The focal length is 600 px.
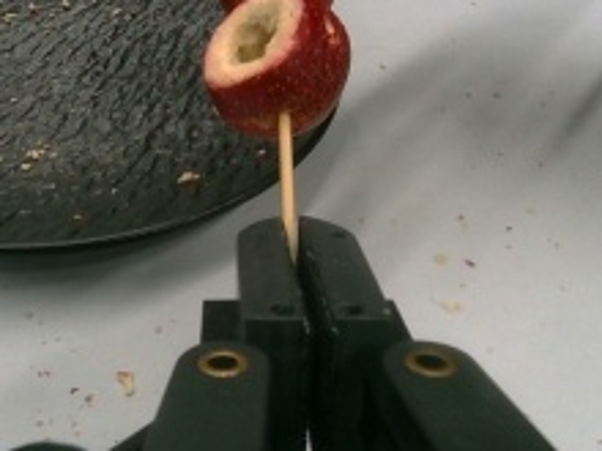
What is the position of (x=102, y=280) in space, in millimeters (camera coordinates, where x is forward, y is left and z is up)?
(178, 62, -17)

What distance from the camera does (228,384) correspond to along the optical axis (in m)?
0.07

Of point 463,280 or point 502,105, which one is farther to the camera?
point 502,105

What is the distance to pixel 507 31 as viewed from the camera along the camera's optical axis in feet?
1.03

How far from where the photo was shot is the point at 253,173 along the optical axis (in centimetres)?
18.8

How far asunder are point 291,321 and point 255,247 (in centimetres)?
2.3

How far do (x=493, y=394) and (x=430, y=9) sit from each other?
0.957 ft

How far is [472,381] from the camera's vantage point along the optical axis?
6.9cm

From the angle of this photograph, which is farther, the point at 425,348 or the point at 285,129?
the point at 285,129

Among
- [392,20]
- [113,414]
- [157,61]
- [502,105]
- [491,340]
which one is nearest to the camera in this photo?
[113,414]

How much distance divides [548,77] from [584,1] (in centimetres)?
9.0

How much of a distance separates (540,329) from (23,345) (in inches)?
6.04

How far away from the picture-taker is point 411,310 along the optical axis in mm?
188

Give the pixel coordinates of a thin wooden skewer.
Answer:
(285,176)

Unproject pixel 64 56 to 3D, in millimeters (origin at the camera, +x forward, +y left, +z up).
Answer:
(239, 99, 71)

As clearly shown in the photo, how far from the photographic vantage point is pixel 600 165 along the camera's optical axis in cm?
25.0

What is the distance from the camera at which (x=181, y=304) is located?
0.579 ft

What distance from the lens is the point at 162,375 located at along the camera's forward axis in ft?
0.53
